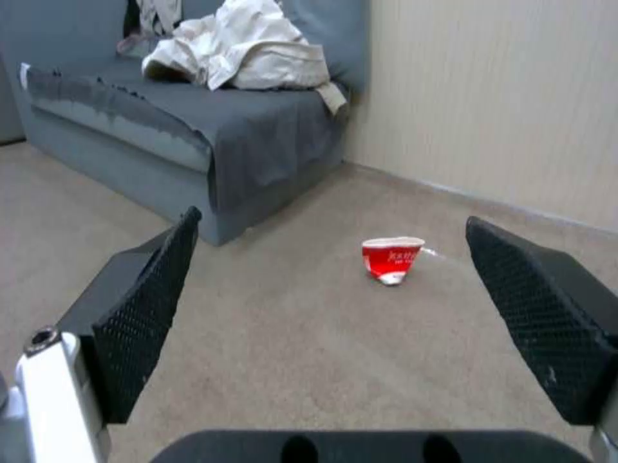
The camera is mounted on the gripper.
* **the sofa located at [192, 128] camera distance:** 76.5 cm
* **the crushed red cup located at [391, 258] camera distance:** 77.7 cm
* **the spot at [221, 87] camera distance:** 103.6 cm
